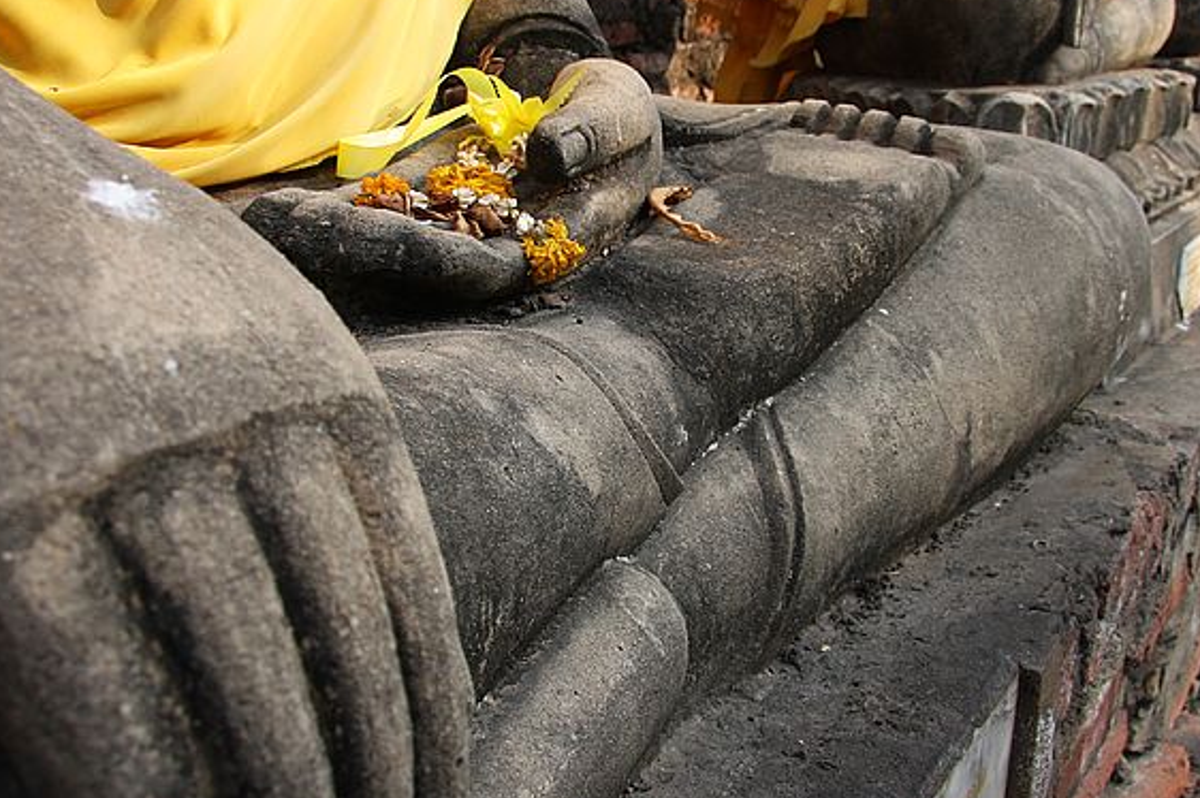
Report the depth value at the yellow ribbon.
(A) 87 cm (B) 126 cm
B
